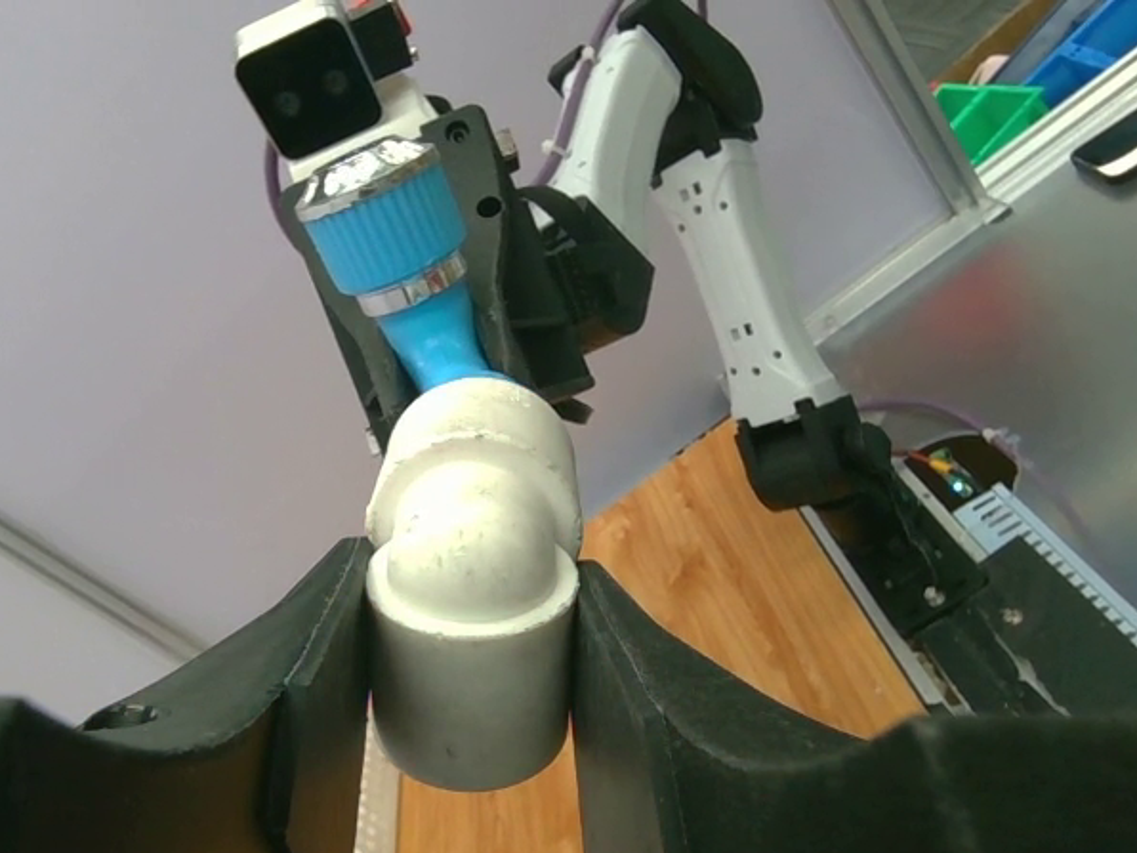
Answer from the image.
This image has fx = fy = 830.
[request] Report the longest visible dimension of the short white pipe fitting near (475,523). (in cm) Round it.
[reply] 7
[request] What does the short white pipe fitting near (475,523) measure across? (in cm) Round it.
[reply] 3
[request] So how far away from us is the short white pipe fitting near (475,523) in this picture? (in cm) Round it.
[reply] 12
